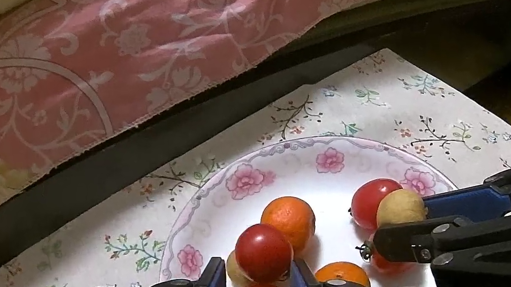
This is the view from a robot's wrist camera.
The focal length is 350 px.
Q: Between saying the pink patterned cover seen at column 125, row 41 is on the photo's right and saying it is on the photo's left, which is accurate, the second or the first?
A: The second
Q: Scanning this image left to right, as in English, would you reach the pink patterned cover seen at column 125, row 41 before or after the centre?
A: Before
